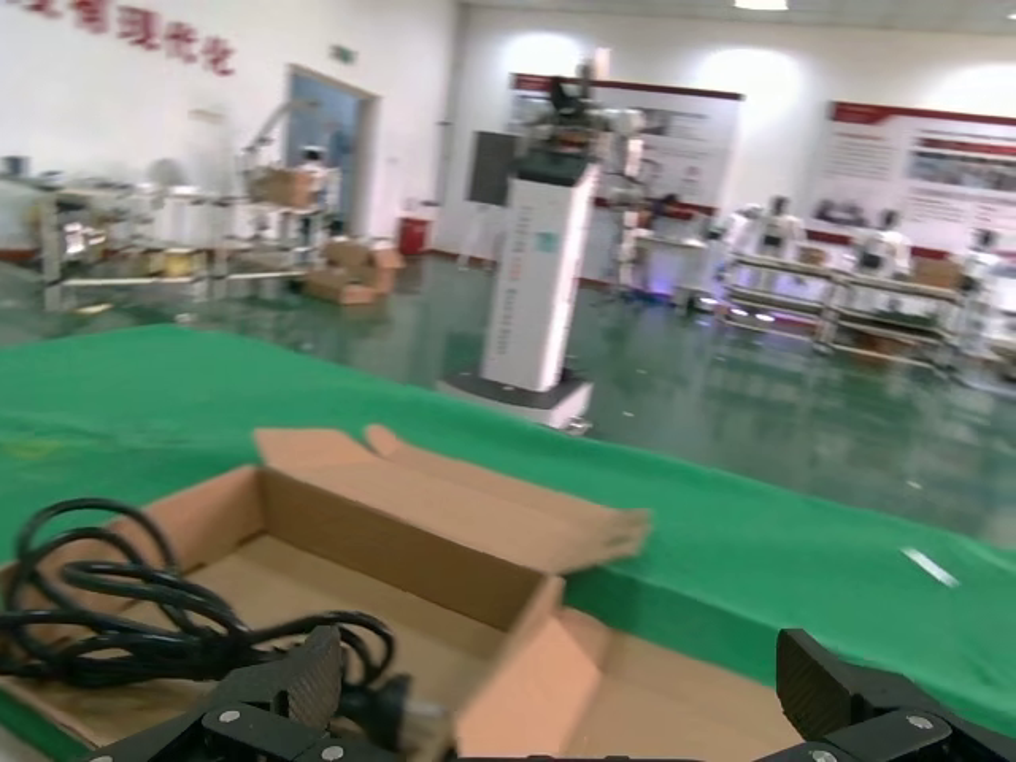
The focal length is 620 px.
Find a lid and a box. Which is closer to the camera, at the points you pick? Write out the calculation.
Lid: pixel (551, 532), depth ≈ 50.2 cm
Box: pixel (450, 548), depth ≈ 41.2 cm
Compare the depths: 41.2 < 50.2
Answer: box
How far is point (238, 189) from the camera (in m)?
5.448
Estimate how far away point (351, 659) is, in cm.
35.7
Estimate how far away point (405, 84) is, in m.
6.728
